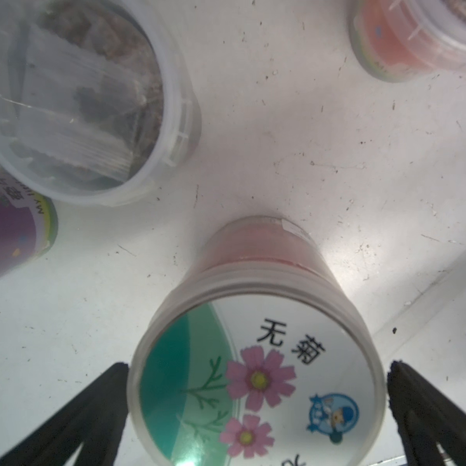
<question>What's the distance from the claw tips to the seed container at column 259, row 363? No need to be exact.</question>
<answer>About 2 centimeters.</answer>
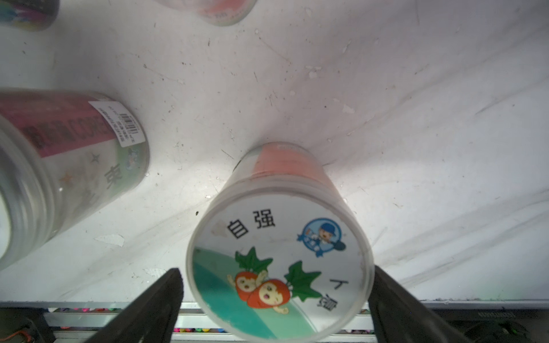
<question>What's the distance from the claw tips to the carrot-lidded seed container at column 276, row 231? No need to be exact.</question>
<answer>About 3 centimeters.</answer>
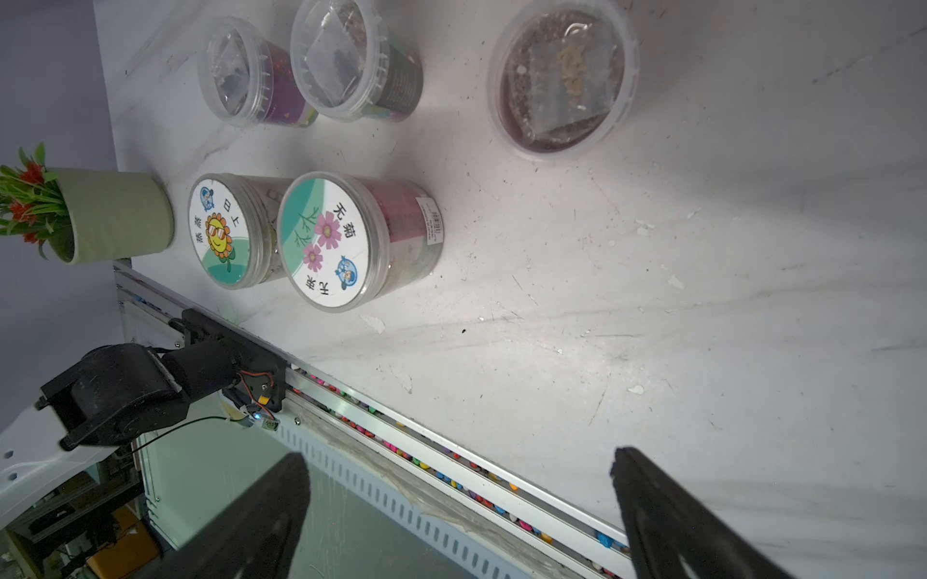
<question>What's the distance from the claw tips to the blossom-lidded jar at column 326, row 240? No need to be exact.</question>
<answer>About 15 centimeters.</answer>
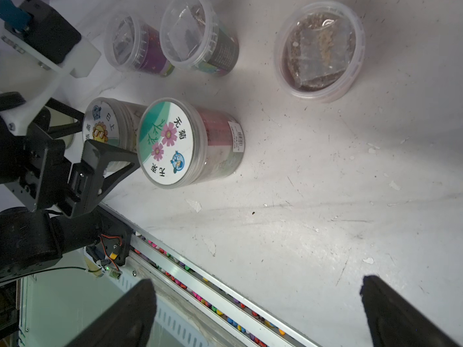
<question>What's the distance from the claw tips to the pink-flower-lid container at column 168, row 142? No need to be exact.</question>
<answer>About 16 centimeters.</answer>
